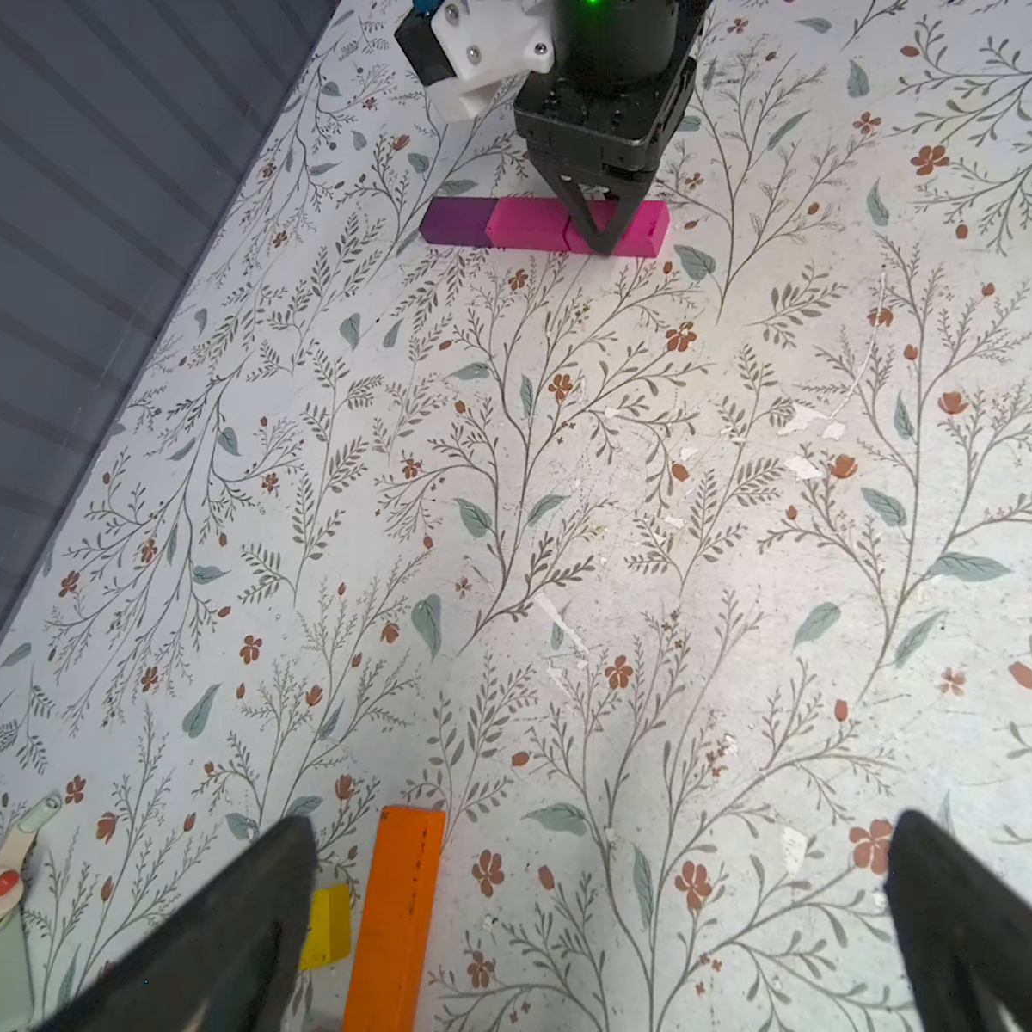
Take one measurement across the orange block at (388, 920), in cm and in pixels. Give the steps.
Physical span ≈ 3.1 cm
Edges: (363, 916), (429, 927)
Span in pixels = sqrt((429 - 363)^2 + (927 - 916)^2) = 67 px
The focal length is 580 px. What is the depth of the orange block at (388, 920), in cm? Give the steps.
Depth = focal length * physical span / span in pixels = 580 * 3.1 / 67 = 26.8 cm
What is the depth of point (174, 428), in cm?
44.6
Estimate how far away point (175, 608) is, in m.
0.38
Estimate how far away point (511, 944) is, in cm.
25.5
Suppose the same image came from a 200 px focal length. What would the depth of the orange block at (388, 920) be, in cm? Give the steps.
Depth = focal length * physical span / span in pixels = 200 * 3.1 / 67 = 9.3 cm
